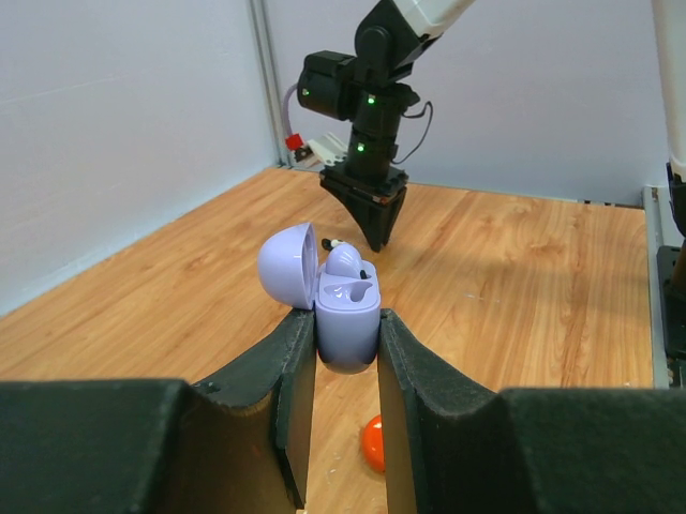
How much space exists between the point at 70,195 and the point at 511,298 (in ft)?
2.049

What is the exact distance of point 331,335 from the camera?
124mm

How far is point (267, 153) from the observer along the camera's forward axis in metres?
0.967

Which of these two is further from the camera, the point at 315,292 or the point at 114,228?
the point at 114,228

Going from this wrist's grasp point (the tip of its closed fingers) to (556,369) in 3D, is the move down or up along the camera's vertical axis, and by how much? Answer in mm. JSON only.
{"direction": "down", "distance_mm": 81}

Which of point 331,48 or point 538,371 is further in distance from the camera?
point 331,48

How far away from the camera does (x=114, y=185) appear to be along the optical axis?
66.3cm

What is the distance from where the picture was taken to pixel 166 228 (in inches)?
28.02

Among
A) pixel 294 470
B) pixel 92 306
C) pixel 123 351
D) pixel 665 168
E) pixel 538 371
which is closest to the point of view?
pixel 294 470

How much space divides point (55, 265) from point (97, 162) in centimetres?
16.5

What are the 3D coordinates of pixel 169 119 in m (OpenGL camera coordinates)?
(-0.315, 0.248, -0.728)

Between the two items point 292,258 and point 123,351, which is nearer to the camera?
point 292,258

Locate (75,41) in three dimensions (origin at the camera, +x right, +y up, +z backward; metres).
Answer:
(-0.381, 0.306, -0.575)

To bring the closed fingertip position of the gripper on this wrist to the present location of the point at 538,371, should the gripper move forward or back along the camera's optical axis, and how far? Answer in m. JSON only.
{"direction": "forward", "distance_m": 0.230}

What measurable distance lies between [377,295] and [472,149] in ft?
2.378

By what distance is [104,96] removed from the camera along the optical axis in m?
0.623

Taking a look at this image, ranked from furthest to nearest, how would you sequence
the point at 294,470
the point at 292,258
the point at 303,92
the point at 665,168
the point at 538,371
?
the point at 665,168 → the point at 303,92 → the point at 538,371 → the point at 292,258 → the point at 294,470

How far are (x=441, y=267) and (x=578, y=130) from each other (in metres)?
0.375

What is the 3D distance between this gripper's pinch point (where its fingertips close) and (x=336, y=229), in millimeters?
505

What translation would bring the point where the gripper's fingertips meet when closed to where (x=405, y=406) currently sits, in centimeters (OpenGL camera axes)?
(1.0, -0.5, 8.2)

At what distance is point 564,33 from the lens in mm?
627

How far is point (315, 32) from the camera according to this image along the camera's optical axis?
2.689ft

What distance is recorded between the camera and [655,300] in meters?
0.443

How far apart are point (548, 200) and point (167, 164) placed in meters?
0.651

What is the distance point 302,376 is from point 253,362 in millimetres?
12

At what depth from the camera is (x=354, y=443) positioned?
1.098ft

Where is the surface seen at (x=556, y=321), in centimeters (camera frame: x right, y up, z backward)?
(21.5, -6.3, -43.1)
